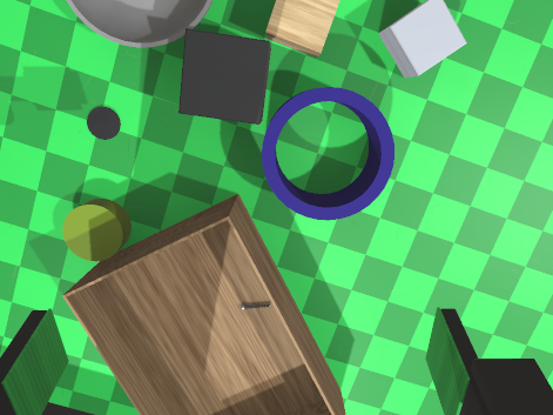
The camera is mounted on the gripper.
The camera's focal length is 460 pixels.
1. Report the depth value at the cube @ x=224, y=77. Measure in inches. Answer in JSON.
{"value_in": 12.1}
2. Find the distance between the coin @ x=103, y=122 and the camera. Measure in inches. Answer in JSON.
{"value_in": 14.5}
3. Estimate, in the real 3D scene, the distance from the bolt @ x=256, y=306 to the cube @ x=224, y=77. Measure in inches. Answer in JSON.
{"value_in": 7.7}
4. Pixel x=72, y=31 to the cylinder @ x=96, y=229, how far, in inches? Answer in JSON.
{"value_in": 6.0}
